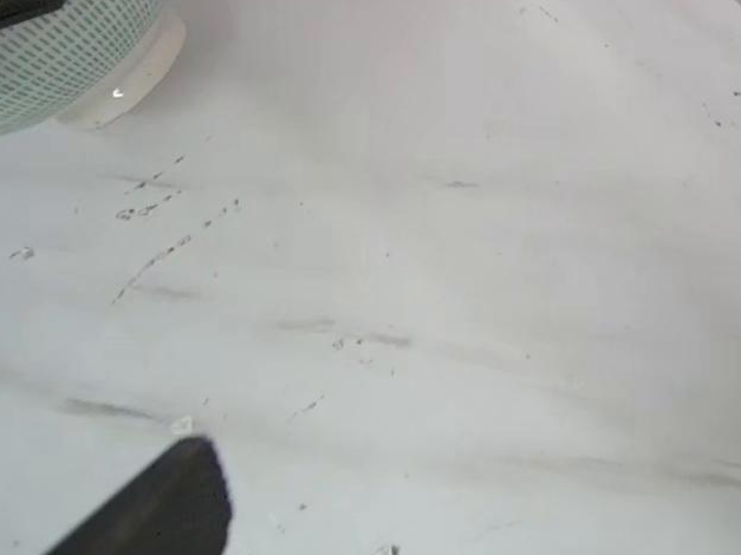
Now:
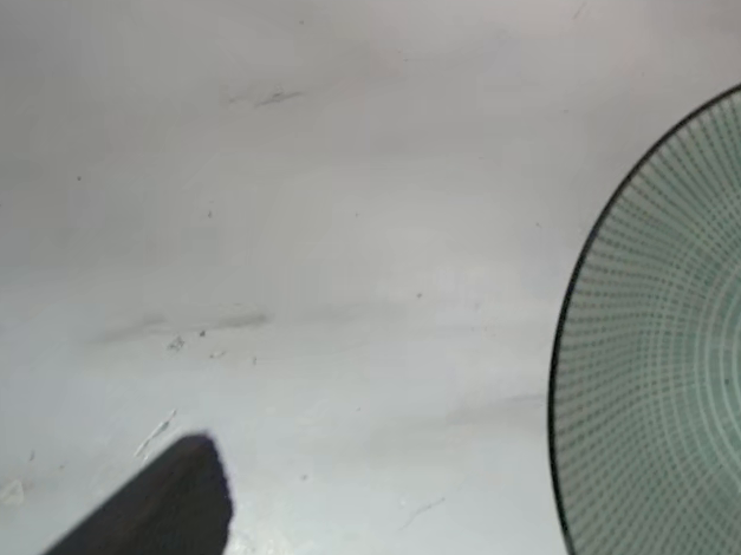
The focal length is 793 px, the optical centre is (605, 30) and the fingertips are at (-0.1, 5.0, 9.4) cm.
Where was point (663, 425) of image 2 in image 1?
[706, 509]
